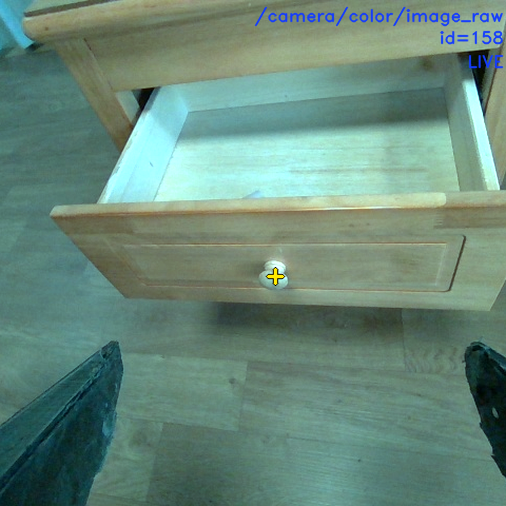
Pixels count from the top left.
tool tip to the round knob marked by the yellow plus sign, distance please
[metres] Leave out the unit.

0.246

